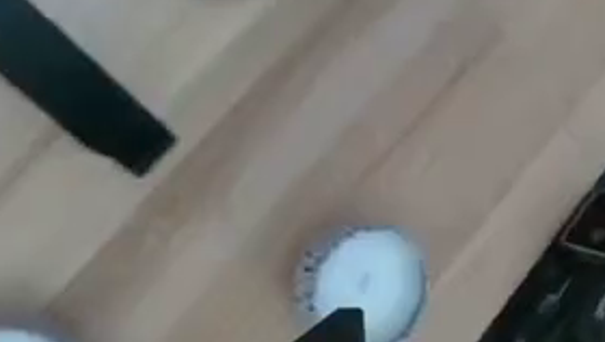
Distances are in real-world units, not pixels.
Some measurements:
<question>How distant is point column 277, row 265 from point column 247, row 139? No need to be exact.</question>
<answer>6 centimeters</answer>
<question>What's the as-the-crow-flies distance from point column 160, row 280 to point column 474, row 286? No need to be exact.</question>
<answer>17 centimeters</answer>
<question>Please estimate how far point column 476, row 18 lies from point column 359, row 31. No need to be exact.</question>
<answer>7 centimeters</answer>
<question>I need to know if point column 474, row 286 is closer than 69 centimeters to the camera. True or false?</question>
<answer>True</answer>
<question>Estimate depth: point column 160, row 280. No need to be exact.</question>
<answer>33 centimeters</answer>
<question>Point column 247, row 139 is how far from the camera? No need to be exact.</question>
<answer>33 centimeters</answer>
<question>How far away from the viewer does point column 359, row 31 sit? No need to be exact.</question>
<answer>35 centimeters</answer>
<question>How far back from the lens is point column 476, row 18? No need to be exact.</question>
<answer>37 centimeters</answer>
